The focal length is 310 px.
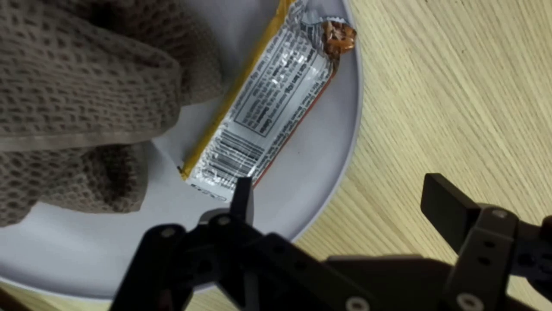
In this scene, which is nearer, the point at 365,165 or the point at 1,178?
the point at 1,178

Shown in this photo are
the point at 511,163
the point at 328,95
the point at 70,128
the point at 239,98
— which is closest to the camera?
the point at 70,128

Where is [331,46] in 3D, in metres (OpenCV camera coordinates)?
(0.027, -0.054, 0.162)

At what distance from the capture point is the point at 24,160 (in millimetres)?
126

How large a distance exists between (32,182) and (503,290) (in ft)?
0.551

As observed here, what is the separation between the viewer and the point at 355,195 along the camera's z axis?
23.5 centimetres

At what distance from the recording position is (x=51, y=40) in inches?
3.86

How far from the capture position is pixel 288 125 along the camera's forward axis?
166 millimetres

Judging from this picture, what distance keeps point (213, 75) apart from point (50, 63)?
7.0cm

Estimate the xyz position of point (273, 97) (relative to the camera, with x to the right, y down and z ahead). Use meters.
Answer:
(-0.003, -0.027, 0.157)

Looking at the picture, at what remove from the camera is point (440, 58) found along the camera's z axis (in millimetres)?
197

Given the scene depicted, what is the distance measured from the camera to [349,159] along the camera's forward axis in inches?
7.84

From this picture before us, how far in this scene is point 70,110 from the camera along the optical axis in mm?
119

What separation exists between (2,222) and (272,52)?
13.9 cm

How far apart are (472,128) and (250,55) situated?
0.169 metres

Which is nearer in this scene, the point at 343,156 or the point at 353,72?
the point at 353,72

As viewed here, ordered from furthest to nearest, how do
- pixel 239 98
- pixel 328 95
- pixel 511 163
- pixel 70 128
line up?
1. pixel 511 163
2. pixel 328 95
3. pixel 239 98
4. pixel 70 128

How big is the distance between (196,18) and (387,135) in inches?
5.56

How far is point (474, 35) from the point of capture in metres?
0.194

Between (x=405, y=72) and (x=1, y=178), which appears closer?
(x=1, y=178)

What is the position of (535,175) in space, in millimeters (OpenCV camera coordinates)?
(209, 19, 257)

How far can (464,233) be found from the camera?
12.3cm

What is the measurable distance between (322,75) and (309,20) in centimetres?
3.0
